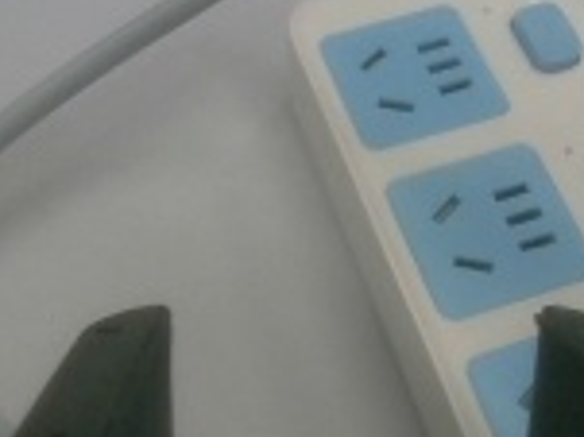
The estimated depth of point (156, 214) from the camera is 21.0 cm.
Measured in 3D, the distance from point (257, 199) to point (183, 373) is 4.9 cm.
Comparing point (257, 199) with point (527, 241), the nearer to the camera is point (527, 241).
